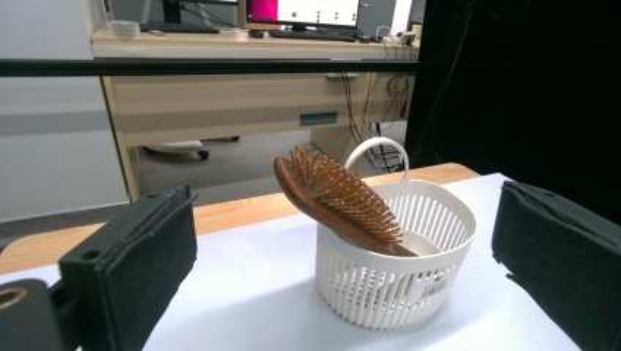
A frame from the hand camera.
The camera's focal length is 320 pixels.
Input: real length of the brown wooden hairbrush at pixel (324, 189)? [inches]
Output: About 5.0 in.
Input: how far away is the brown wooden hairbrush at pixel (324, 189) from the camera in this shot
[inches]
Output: About 9.2 in.
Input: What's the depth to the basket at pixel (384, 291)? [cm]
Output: About 27.6 cm.
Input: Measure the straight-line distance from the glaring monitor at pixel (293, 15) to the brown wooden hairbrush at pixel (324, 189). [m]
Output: About 1.628 m.
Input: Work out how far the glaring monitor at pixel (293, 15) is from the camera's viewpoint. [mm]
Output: About 1627 mm.
